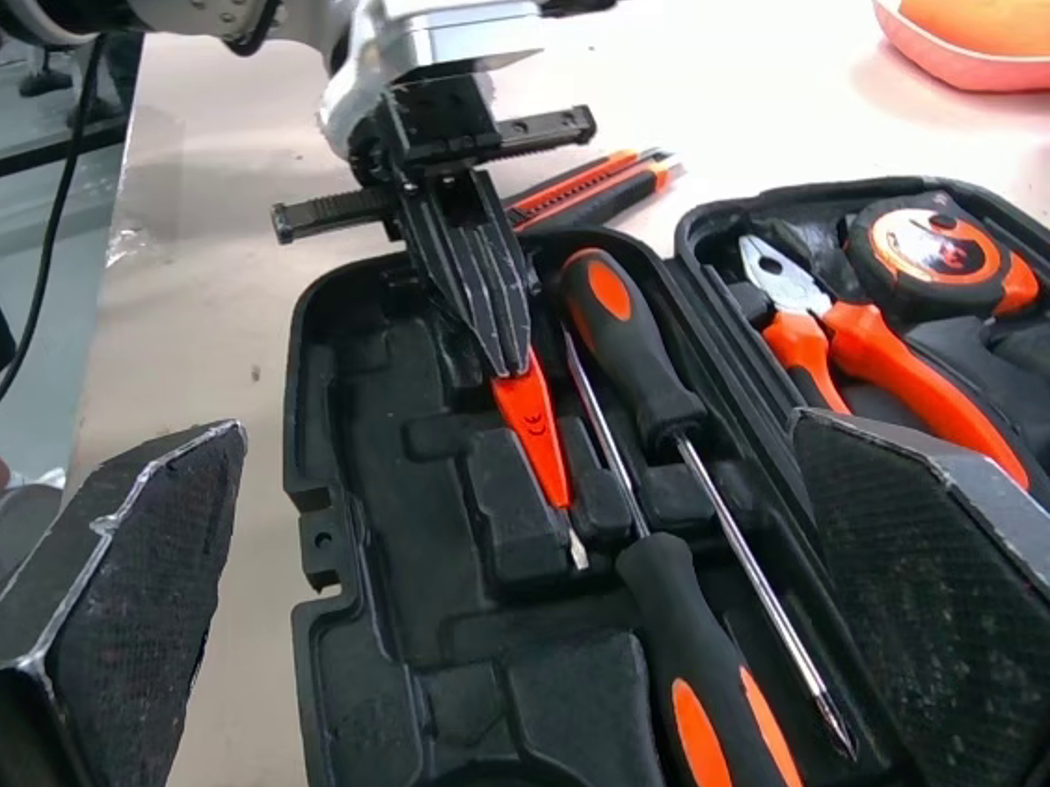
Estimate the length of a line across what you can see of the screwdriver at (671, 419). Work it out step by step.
True size ≈ 15.8 cm
Opposite edges: (575, 253), (833, 699)
Size in pixels = √((833 − 575)² + (699 − 253)²) = 515 px
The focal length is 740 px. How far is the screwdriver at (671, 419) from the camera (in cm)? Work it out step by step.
Distance from the camera = focal length × true size ÷ size in pixels = 740 × 15.8 ÷ 515 = 22.7 cm
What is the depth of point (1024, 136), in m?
0.356
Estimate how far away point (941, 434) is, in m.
0.214
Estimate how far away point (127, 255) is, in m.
0.346
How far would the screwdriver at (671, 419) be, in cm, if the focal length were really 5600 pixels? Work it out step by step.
Distance from the camera = focal length × true size ÷ size in pixels = 5600 × 15.8 ÷ 515 = 171.8 cm
